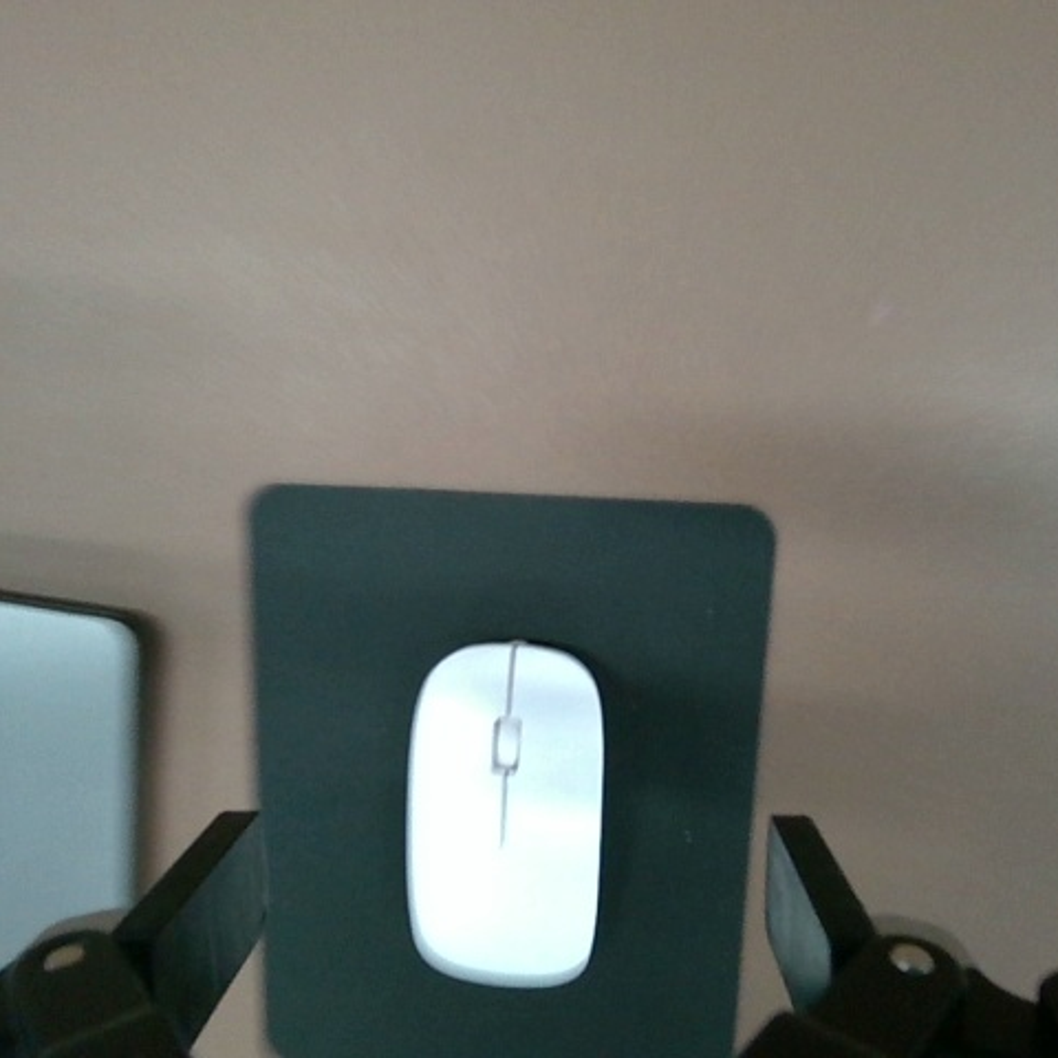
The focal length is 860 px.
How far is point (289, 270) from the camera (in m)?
0.254
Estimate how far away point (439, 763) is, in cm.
25.5
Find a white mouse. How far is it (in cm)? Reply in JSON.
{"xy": [505, 737], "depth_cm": 25.3}
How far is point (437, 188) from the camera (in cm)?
24.7
